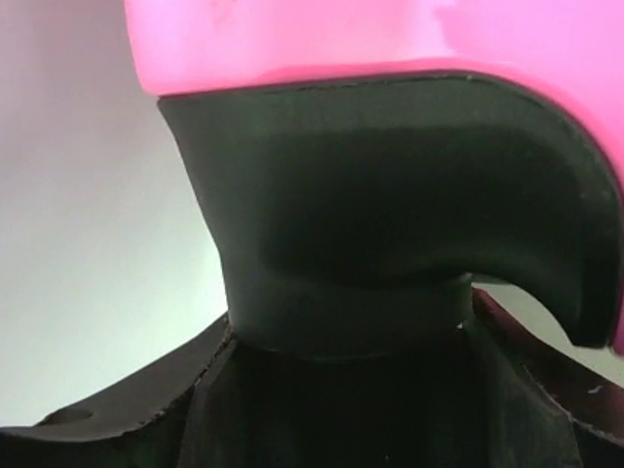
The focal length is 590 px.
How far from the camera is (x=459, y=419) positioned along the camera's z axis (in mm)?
109

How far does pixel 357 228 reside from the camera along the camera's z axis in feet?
0.301

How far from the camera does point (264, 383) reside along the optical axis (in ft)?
0.376

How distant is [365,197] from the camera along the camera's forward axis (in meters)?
0.089

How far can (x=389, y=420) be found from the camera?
4.35 inches

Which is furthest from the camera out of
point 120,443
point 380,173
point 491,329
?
point 491,329

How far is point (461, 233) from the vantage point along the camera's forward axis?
3.51 inches

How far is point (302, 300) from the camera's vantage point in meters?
0.101

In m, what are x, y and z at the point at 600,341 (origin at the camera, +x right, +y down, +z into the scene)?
(0.046, 0.017, 0.089)

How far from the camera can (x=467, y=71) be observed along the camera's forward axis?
7.8cm

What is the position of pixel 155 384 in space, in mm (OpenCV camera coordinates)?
(-24, 23, 91)

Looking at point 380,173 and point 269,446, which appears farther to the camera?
point 269,446

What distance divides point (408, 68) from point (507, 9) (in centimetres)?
1.5

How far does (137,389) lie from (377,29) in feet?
0.204

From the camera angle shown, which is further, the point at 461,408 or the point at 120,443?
the point at 461,408

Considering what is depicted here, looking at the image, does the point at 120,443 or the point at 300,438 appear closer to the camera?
the point at 120,443

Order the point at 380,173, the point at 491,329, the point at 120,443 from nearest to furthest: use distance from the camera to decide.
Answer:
the point at 120,443 < the point at 380,173 < the point at 491,329

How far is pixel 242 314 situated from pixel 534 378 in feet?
0.168

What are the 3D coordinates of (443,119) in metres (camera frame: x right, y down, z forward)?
(0.019, -0.016, 0.082)

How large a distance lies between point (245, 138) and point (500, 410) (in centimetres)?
6.6

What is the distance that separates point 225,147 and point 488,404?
0.070m

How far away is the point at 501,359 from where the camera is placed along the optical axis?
0.334 ft
